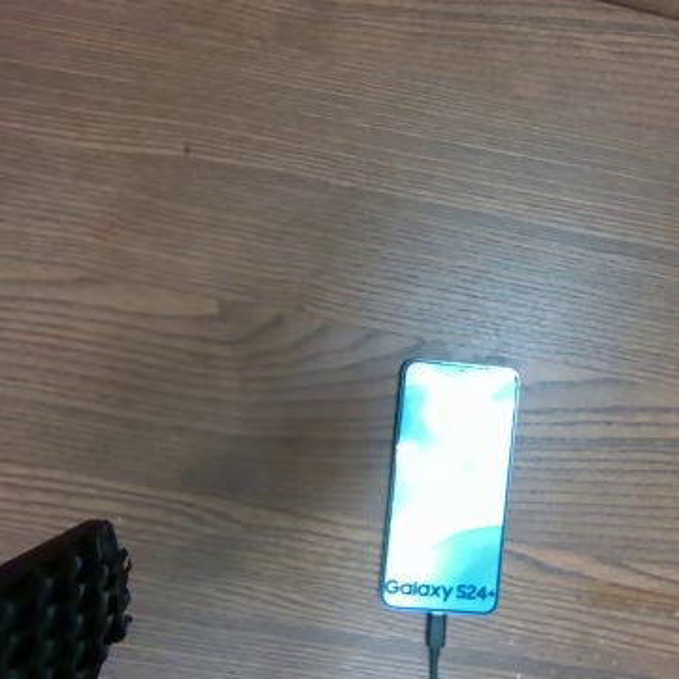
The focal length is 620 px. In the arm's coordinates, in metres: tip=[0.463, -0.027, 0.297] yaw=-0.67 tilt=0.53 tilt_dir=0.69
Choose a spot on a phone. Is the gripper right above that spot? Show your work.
Phone: at (457, 406)
Where the gripper would land: (365, 420)
Error right in the picture ≈ 0.058 m
Error up in the picture ≈ 0.009 m
Picture right, in the arm's axes = (cos(yaw), sin(yaw)) = (cos(-0.67), sin(-0.67)) = (0.784, -0.621)
Picture up, in the arm's axes = (-sin(yaw), cos(yaw)) = (0.621, 0.784)
Move = error right * picture right + error up * picture up = 0.058 * (0.784, -0.621) + 0.009 * (0.621, 0.784) = (0.051, -0.029) m
New position = tip + move = (0.463, -0.027) + (0.051, -0.029) = (0.514, -0.056) m
Distance to move = sqrt(0.051^2 + (-0.029)^2) = 0.059 m
Lined up (within 0.02 m)? 0.059 >= 0.02, so no
